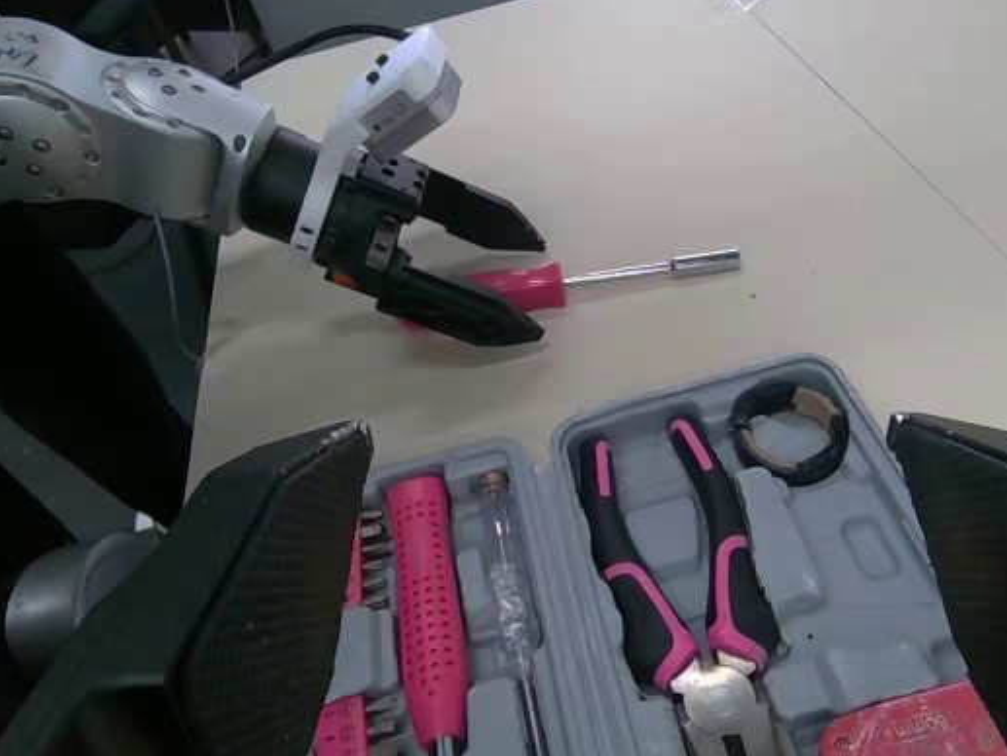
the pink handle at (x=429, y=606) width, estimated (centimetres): 2.1
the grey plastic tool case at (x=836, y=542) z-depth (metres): 0.267
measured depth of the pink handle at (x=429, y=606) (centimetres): 26.4
